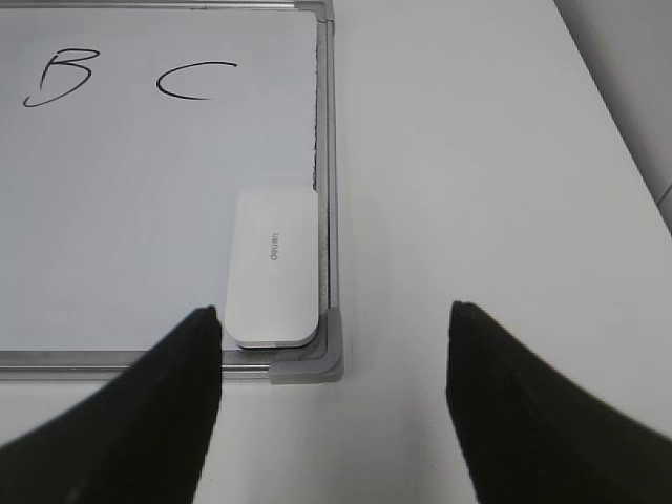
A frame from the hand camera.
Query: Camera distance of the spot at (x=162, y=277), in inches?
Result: 14.9 inches.
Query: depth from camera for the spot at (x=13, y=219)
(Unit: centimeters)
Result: 40.8 centimeters.
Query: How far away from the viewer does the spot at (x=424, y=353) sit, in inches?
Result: 13.9 inches.
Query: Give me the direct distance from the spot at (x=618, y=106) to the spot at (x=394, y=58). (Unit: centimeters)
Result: 23.7 centimeters.
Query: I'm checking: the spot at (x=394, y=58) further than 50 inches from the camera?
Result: No.
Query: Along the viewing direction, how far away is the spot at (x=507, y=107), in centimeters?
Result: 51.7 centimeters.
